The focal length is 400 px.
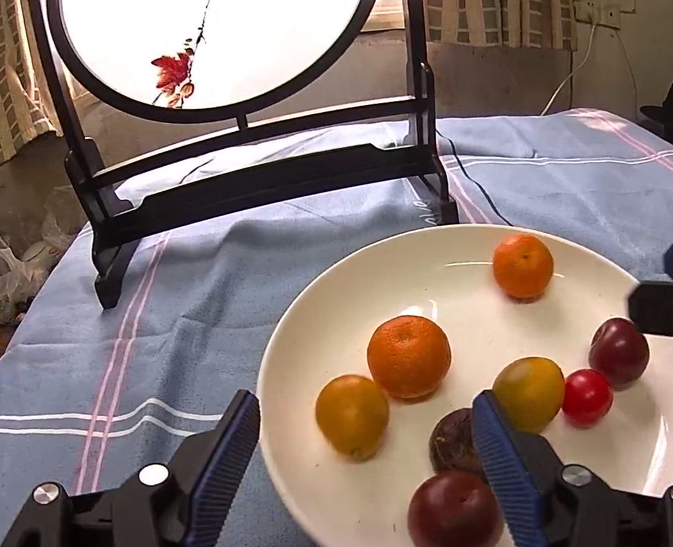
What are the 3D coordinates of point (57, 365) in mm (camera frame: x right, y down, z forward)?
(-243, 74, 272)

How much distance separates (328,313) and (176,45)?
264mm

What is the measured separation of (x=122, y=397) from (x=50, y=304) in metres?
0.191

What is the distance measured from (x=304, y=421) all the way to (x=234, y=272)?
0.563 ft

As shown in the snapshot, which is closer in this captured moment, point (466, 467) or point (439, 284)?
point (466, 467)

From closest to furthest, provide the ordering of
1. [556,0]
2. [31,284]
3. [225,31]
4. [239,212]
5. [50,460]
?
[50,460] → [225,31] → [239,212] → [556,0] → [31,284]

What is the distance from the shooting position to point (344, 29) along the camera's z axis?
1.003 ft

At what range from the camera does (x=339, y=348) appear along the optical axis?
9.50 inches

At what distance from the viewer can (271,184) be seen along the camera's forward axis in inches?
14.81

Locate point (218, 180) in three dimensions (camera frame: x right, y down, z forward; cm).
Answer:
(-11.6, -9.2, 36.9)

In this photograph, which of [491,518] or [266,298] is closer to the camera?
[491,518]

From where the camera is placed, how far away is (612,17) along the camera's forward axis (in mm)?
789

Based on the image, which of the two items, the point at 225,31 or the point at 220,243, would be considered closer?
the point at 225,31

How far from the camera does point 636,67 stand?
0.865 metres

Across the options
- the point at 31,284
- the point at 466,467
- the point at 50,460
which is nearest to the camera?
the point at 466,467

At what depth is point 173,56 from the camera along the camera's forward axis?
28.6 centimetres

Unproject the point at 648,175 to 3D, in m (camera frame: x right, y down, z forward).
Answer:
(0.406, -0.138, 0.386)

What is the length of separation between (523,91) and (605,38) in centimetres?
36.2

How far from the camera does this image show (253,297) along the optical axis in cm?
31.4

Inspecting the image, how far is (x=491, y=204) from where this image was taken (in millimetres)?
373

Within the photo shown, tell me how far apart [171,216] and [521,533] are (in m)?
0.393

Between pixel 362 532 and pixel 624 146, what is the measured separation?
60.9 cm

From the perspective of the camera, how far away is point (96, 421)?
0.227m
